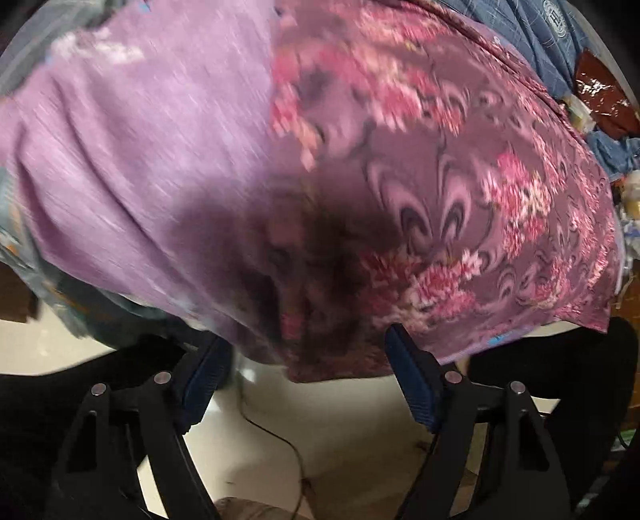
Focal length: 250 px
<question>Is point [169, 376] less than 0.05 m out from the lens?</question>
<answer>No.</answer>
